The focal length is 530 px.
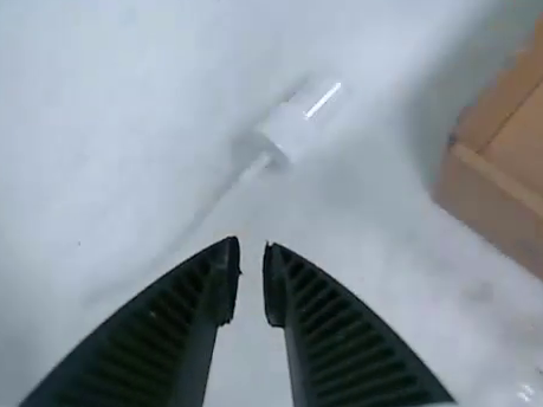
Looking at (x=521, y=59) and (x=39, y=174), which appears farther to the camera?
(x=39, y=174)

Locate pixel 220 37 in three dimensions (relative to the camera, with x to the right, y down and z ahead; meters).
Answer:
(-0.028, -0.091, 0.292)

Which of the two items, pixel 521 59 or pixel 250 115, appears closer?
pixel 521 59

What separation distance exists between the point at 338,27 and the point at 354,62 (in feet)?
0.081

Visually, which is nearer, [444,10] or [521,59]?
[521,59]

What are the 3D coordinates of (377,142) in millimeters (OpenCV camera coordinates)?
(49, -28, 245)

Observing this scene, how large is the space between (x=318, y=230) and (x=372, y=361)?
13.9 centimetres

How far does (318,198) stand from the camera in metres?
0.240

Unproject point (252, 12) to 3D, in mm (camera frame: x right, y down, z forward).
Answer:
(-10, -105, 295)

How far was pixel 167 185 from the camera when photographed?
260 millimetres

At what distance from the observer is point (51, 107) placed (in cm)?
29.4

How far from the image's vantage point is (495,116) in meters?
0.211

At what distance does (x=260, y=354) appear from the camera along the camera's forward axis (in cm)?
21.9

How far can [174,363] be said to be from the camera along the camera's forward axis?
0.096 metres

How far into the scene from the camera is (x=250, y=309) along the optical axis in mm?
228

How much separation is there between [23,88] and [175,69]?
3.51 inches

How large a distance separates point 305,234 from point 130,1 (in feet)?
0.594

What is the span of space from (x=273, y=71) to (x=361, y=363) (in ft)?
0.672

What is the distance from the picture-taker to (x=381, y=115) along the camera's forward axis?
0.251m

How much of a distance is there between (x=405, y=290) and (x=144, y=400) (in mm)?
149

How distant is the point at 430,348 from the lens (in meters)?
0.206
